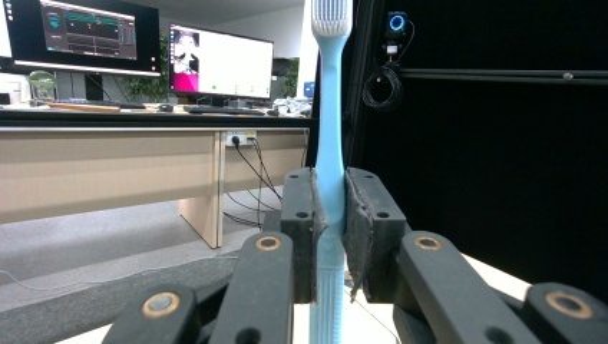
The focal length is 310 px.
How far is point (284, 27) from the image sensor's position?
436.4 cm

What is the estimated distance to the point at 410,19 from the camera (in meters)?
1.253

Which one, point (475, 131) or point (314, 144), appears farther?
point (314, 144)

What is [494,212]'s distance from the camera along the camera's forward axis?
3.605 feet

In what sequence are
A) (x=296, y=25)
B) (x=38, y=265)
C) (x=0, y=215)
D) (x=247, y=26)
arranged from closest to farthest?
(x=0, y=215) < (x=38, y=265) < (x=296, y=25) < (x=247, y=26)

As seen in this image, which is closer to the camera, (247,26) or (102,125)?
(102,125)

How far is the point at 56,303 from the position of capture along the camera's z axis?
1.208 m

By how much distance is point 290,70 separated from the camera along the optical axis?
421.6 cm

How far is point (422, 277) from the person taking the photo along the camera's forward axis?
0.197 ft

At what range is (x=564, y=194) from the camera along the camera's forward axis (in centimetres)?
95.1

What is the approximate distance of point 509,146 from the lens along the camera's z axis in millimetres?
1044

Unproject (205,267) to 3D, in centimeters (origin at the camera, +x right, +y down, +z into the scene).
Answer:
(-47.9, 46.2, 151.2)

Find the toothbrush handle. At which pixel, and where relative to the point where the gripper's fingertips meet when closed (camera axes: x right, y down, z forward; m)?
(330, 178), offset (-0.001, -0.006, -0.011)

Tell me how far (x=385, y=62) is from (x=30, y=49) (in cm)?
155.1

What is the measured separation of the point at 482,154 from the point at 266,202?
1.326 metres

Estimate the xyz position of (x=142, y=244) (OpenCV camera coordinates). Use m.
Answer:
(-0.870, 0.387, 1.669)

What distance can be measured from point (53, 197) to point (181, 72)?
83.8 cm

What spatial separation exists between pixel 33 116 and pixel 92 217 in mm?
1377
